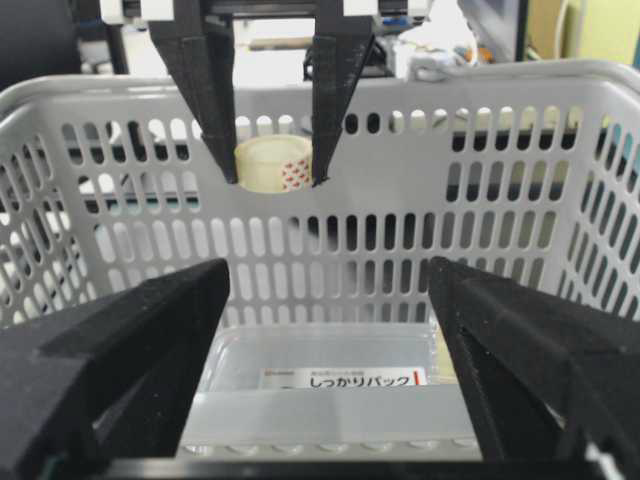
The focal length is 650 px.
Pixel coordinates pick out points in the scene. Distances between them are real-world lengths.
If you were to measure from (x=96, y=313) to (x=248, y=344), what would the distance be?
0.322 metres

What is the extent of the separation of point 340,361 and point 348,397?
158mm

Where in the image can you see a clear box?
(330,384)

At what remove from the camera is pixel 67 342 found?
92 mm

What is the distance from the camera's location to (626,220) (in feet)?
1.078

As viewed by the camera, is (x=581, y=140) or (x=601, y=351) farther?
(x=581, y=140)

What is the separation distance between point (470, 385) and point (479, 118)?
0.845 feet

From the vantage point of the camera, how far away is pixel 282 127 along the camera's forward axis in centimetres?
36.9

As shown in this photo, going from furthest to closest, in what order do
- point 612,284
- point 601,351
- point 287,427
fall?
point 612,284, point 287,427, point 601,351

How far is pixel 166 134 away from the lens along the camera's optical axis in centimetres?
37.4

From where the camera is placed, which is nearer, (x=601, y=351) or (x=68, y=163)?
(x=601, y=351)

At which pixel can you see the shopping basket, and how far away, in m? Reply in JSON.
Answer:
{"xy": [520, 180], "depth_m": 0.375}

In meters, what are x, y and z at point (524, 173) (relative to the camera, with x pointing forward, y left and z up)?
(0.373, -0.120, 0.044)

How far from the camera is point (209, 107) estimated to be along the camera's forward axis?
25.3cm

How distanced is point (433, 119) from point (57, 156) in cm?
21.7

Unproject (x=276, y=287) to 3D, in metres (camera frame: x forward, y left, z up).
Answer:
(0.422, 0.026, -0.025)

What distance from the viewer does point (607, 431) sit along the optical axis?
81 mm

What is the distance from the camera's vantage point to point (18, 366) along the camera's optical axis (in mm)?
84

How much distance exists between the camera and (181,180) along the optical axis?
1.271ft

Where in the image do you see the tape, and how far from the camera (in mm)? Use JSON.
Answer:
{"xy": [272, 163], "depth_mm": 262}
